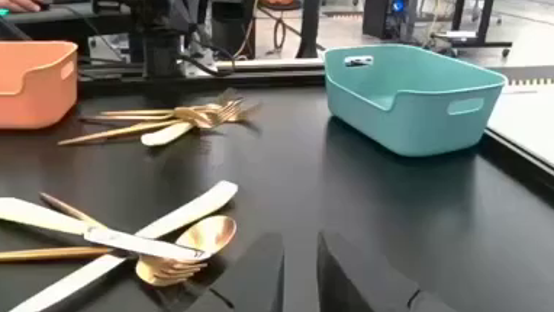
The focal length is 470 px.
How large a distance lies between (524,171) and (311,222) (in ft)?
0.815

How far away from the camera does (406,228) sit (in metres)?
0.399

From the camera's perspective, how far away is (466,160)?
1.741 ft

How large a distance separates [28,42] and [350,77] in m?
0.446

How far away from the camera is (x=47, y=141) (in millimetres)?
531

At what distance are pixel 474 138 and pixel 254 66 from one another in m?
0.402

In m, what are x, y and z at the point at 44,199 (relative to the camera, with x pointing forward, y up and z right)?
(0.413, -0.039, -0.210)

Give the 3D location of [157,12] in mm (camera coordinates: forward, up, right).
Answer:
(535, 163, -137)

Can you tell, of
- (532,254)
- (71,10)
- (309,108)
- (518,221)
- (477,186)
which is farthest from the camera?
(71,10)

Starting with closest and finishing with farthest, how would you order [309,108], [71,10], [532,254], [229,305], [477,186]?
[229,305] < [532,254] < [477,186] < [309,108] < [71,10]

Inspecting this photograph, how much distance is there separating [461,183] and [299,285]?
0.772ft

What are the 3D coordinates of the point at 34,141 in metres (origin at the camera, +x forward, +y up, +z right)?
(0.529, 0.017, -0.280)

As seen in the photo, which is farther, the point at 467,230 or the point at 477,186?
the point at 477,186

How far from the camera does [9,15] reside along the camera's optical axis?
893 millimetres

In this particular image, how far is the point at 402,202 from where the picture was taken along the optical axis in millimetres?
440

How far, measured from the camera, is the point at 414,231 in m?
0.398

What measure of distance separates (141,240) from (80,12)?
0.823 m

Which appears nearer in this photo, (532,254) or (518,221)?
(532,254)

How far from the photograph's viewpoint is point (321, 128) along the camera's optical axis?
1.974 feet

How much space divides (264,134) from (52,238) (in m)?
0.286

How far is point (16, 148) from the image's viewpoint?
511 millimetres

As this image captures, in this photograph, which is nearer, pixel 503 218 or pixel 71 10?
pixel 503 218

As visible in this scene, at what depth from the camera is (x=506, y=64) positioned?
4652 millimetres
